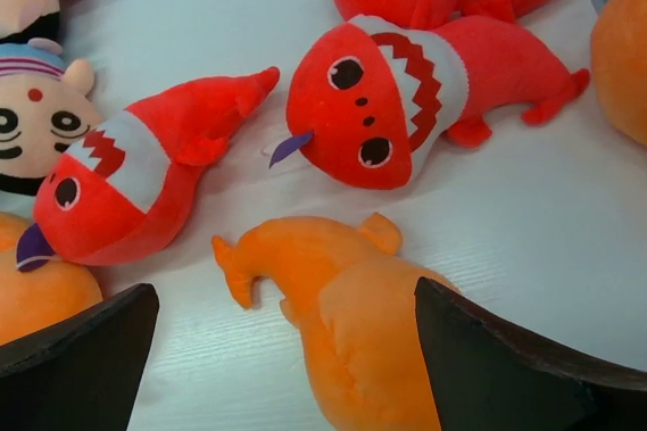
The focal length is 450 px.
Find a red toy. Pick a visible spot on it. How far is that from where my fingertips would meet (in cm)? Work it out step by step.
Where the fingertips would meet: at (284, 292), depth ≈ 14.9 cm
Red toy: at (114, 201), depth ≈ 31.4 cm
Ahead = object depth - fingertip depth = 31.4 - 14.9 = 16.5 cm
Right of the fingertips ≈ -12.5 cm
Down from the fingertips ≈ -4.2 cm
Distance = sqrt(ahead^2 + right^2 + down^2) = sqrt(16.5^2 + (-12.5)^2 + (-4.2)^2) = 21.1 cm
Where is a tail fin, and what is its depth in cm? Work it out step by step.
Position in the image: (238, 281)
Edges: (220, 237), (251, 306)
Size in pixels = sqrt((251 - 220)^2 + (306 - 237)^2) = 76 px
Actual size ≈ 6.5 cm
Depth = focal length * actual size / size in pixels = 450 * 6.5 / 76 = 38.5 cm
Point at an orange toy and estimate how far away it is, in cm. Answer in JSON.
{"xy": [3, 304], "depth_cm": 32.2}
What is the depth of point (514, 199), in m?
0.343
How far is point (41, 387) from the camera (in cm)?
8.4
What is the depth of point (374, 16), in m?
0.311
